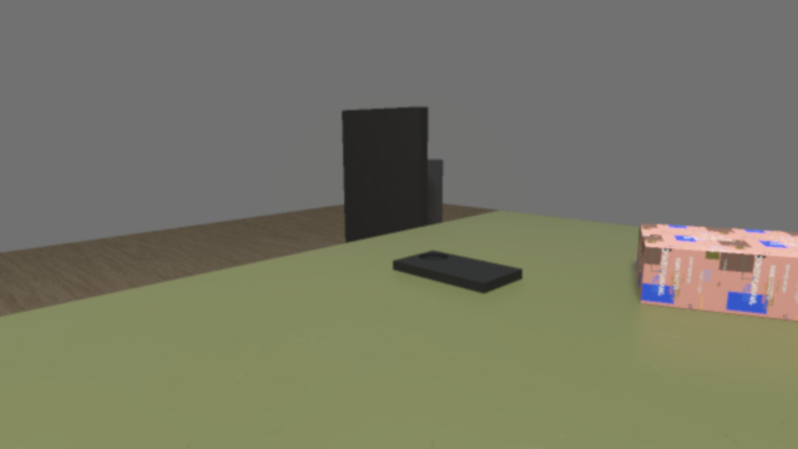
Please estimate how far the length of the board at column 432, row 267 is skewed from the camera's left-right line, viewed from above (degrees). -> 45
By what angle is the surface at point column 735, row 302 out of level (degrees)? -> 90
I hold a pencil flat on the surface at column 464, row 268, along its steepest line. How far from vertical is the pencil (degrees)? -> 90
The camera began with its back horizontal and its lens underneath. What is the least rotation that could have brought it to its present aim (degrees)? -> 80
